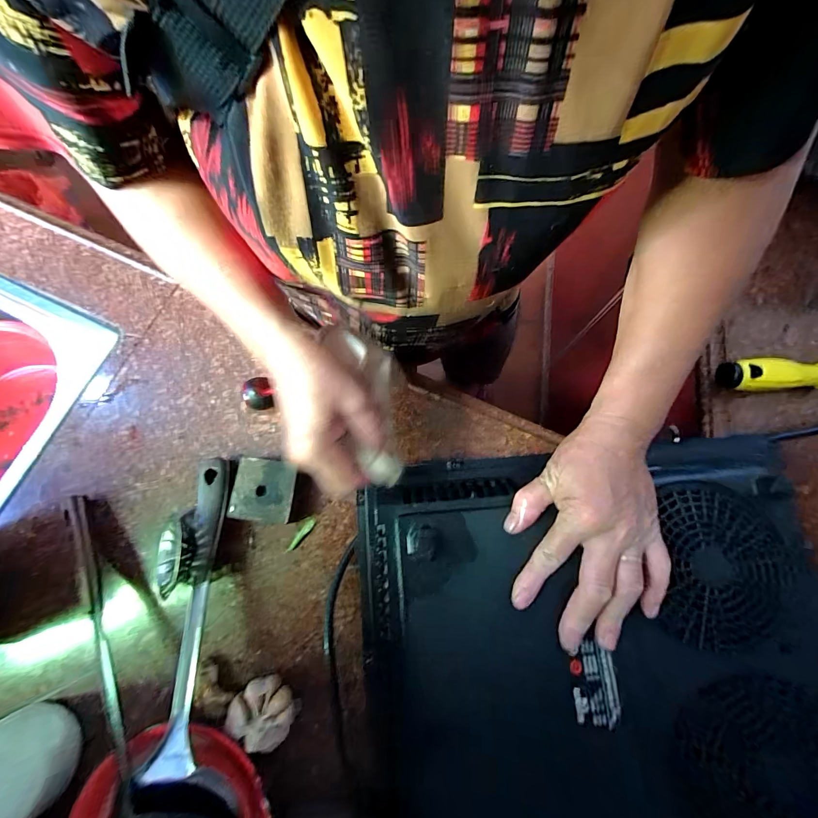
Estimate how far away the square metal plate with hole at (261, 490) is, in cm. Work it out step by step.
Opposite edges: (267, 458), (257, 523)
Actual size ≈ 6.5 cm
Size in pixels = √((267 − 257)² + (523 − 458)²) = 66 px
Focal length ≈ 370 px
Distance from the camera = focal length × actual size / size in pixels = 370 × 6.5 / 66 = 36.4 cm
